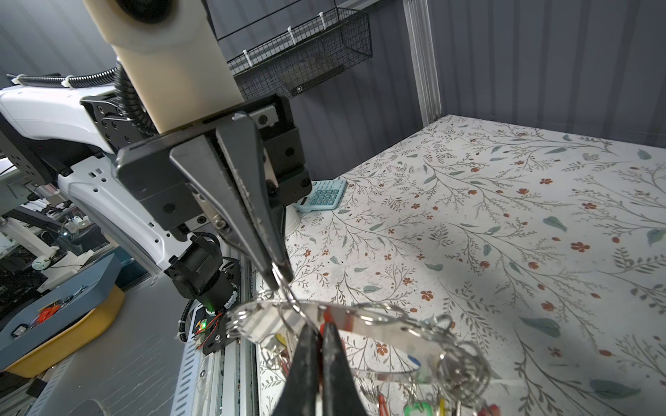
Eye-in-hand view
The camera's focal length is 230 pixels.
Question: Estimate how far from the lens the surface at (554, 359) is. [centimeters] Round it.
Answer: Its depth is about 23 cm.

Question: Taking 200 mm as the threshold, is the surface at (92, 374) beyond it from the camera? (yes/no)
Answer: yes

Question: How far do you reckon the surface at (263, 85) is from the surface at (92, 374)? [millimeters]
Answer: Somewhere around 722 mm.

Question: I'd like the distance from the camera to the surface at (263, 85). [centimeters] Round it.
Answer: Close to 62 cm.

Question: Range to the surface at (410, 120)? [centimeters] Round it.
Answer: Looks like 82 cm.

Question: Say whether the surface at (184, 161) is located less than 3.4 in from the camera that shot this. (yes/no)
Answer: no

